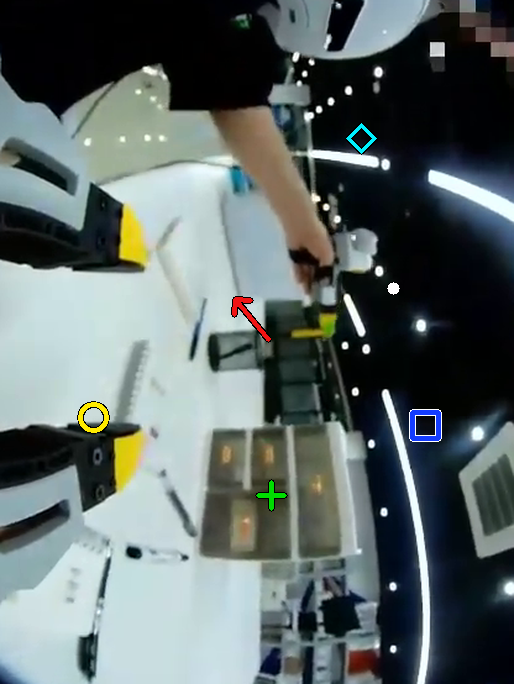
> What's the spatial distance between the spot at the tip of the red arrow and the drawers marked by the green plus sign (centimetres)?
Roughly 63 cm.
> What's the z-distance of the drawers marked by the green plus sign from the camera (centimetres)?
Roughly 34 cm.
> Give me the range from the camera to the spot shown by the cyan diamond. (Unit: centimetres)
Roughly 345 cm.
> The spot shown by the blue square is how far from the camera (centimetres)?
Roughly 289 cm.
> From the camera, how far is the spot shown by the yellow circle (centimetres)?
Roughly 17 cm.
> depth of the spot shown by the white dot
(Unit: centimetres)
Roughly 374 cm.
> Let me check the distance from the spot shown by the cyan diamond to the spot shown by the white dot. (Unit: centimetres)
Roughly 291 cm.
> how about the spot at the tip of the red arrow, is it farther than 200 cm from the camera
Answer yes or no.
No.
